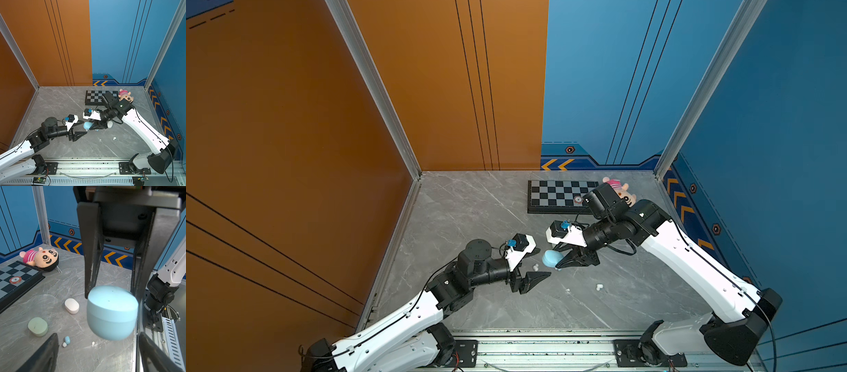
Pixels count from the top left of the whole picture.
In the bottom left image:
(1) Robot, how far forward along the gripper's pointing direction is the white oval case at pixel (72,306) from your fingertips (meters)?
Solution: approximately 0.240 meters
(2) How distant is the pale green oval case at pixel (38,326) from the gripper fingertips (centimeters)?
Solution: approximately 29.5 centimeters
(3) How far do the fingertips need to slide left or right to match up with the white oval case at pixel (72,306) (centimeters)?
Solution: left: 9.3 centimeters
